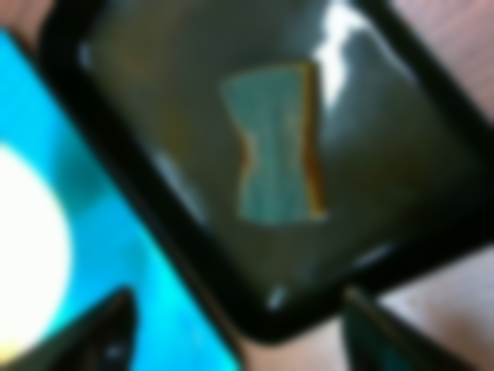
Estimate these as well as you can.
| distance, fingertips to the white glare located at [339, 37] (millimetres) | 166 |
